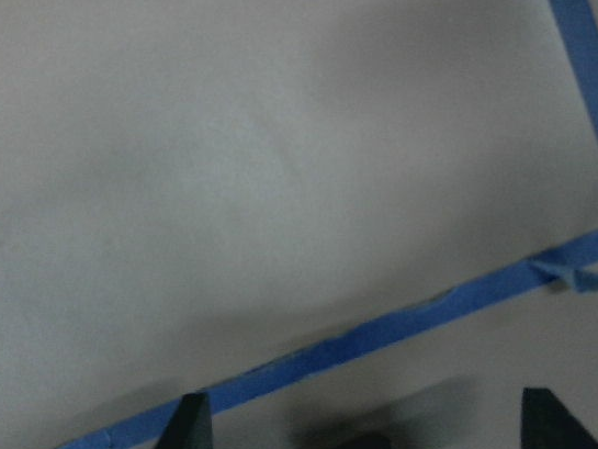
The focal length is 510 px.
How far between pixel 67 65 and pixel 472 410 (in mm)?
161

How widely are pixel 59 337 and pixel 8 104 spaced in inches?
2.84

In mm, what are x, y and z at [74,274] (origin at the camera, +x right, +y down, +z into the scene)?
(-69, 15, 160)

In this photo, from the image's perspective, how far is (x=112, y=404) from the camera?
0.551ft

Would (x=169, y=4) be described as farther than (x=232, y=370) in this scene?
No

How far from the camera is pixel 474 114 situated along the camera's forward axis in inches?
5.66

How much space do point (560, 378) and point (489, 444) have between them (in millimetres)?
31

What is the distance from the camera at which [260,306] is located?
0.521 feet

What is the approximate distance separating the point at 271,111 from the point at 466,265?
74 millimetres

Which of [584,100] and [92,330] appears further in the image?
[92,330]

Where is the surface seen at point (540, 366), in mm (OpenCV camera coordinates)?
(76, 45, 158)

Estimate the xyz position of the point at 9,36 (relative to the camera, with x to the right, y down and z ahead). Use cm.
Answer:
(-8.2, -5.3, 14.7)

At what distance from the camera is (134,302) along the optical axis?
161 millimetres

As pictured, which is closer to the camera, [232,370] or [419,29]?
[419,29]

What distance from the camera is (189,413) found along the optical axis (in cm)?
13.4

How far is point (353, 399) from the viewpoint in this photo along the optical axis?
0.16 meters

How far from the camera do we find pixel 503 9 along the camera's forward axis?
0.14 metres

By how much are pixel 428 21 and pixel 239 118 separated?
0.06 metres

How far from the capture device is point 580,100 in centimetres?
14.1

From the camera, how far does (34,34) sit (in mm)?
146

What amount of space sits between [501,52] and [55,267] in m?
0.15
